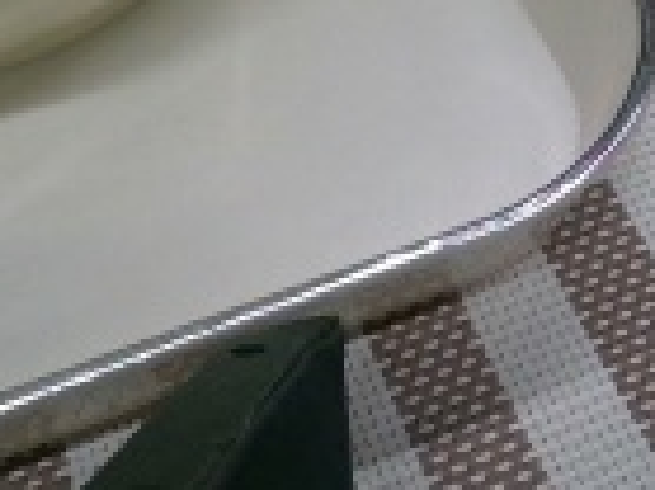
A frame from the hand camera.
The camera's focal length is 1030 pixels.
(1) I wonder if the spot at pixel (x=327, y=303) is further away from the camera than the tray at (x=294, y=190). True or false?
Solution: False
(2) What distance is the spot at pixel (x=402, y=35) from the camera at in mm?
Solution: 141
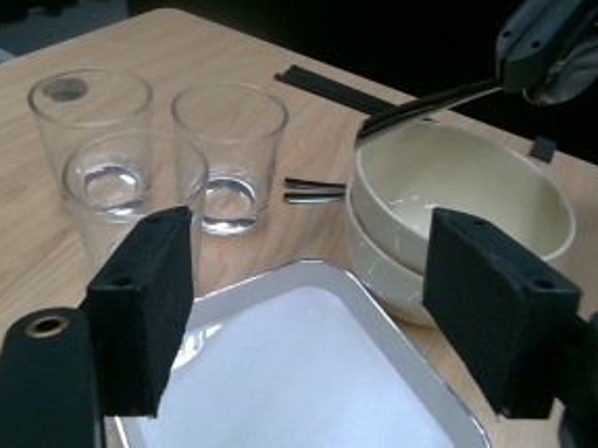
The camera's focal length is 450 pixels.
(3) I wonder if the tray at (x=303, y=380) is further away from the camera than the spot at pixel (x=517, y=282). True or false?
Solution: True
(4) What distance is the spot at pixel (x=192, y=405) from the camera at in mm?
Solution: 224
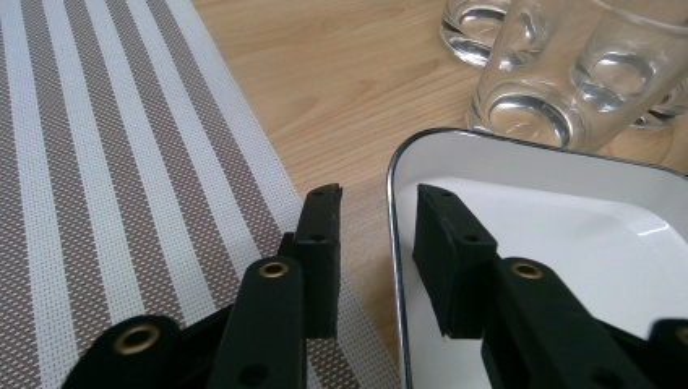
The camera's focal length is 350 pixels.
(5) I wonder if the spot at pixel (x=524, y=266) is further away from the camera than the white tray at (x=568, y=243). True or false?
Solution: False
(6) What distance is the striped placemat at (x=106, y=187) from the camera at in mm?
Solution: 154
